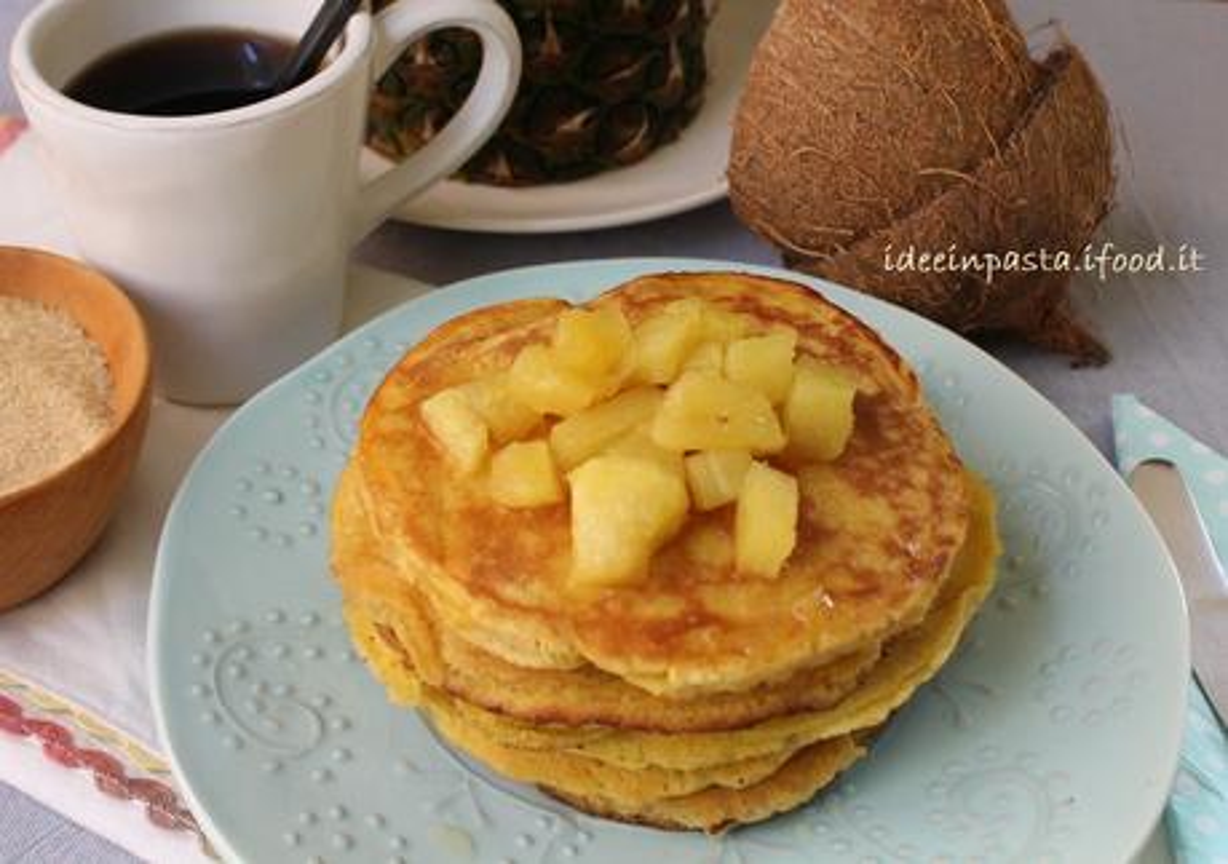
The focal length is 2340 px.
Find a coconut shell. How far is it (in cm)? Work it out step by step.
Pixel: (1007, 220)
Opposite edges: (918, 311), (1106, 105)
Span in the image = sqrt((1106 - 918)**2 + (311 - 105)**2) = 279 px
Physical span ~ 7.2 cm
Depth = focal length * physical span / span in the image = 2340 * 7.2 / 279 = 60.4 cm
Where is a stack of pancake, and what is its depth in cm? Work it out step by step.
Pixel: (691, 627)
Opposite edges: (343, 589), (991, 584)
Span in the image = sqrt((991 - 343)**2 + (589 - 584)**2) = 648 px
Physical span ~ 13.0 cm
Depth = focal length * physical span / span in the image = 2340 * 13.0 / 648 = 46.9 cm
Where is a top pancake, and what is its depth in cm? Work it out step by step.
Pixel: (683, 600)
Opposite edges: (367, 504), (967, 525)
Span in the image = sqrt((967 - 367)**2 + (525 - 504)**2) = 600 px
Physical span ~ 12.1 cm
Depth = focal length * physical span / span in the image = 2340 * 12.1 / 600 = 47.2 cm
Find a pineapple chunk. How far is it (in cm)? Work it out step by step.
Pixel: (622, 517)
Opposite edges: (589, 587), (648, 461)
Span in the image = sqrt((648 - 589)**2 + (587 - 461)**2) = 139 px
Physical span ~ 2.7 cm
Depth = focal length * physical span / span in the image = 2340 * 2.7 / 139 = 45.5 cm
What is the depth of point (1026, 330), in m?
0.627
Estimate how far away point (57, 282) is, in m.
0.575
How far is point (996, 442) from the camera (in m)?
0.554
